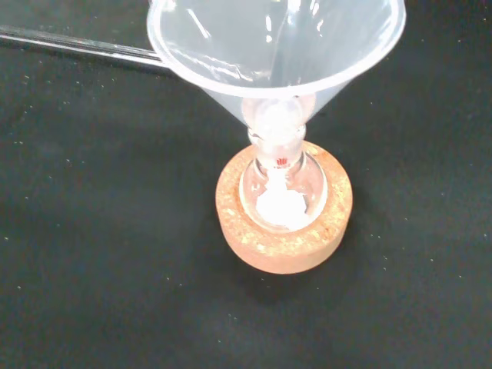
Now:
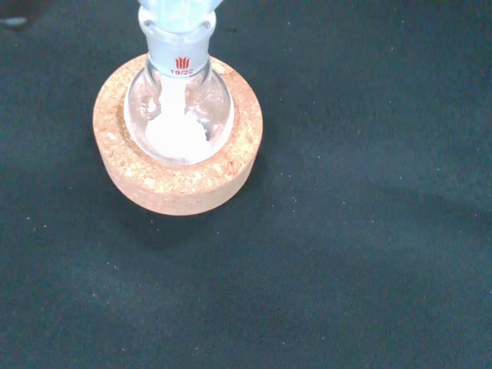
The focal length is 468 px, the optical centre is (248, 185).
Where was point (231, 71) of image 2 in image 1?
[322, 152]
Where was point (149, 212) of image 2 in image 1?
[260, 272]
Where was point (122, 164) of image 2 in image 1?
[239, 234]
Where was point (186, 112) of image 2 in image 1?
[288, 189]
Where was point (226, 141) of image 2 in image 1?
[322, 211]
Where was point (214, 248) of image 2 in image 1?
[316, 302]
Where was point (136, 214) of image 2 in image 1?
[250, 274]
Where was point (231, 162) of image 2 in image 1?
[327, 229]
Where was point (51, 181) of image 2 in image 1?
[184, 248]
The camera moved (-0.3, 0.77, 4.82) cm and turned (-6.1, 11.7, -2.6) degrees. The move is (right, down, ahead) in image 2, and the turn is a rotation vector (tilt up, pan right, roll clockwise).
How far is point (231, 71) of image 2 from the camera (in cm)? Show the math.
In image 1: (322, 152)
Lens distortion: small
Corrected for the turn = (322, 152) rotated by (6.1, -11.7, 2.6) degrees = (229, 103)
Disparity in y = 103 − 71 = 32 px
Pixels from centre = 103 − 185 = -82 px
Depth = (focal length × move down − pixels from centre × move ahead) / disparity = (468 × 0.77 − (-82) × 4.82) / 32 = (360.36 − (-395.24)) / 32 = 755.6 / 32 = 23.6 cm
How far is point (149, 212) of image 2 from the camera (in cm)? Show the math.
In image 1: (260, 272)
Lens distortion: small
Corrected for the turn = (260, 272) rotated by (6.1, -11.7, 2.6) degrees = (161, 220)
Disparity in x = 161 − 149 = 12 px
Pixels from centre = 161 − 248 = -87 px
Depth = (focal length × move right − pixels from centre × move ahead) / disparity = (468 × (-0.3) − (-87) × 4.82) / 12 = (-140.4 − (-419.34)) / 12 = 278.94 / 12 = 23.2 cm
